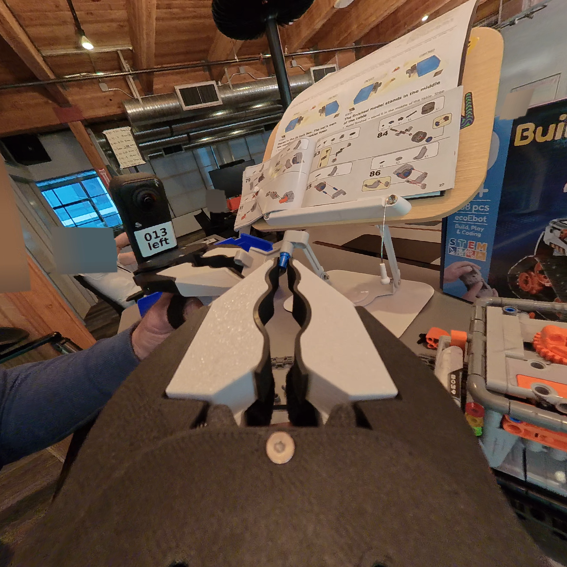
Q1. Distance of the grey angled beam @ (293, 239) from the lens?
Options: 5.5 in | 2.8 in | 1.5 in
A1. 5.5 in

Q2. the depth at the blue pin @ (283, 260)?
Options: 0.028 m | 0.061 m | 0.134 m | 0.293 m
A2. 0.134 m

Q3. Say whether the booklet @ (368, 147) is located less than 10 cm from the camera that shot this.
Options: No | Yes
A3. No

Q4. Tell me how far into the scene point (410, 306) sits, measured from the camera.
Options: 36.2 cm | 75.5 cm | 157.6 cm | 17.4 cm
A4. 36.2 cm

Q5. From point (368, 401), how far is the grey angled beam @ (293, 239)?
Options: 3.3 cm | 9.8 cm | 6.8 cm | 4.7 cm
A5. 9.8 cm

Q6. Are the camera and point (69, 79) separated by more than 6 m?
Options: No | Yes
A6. No

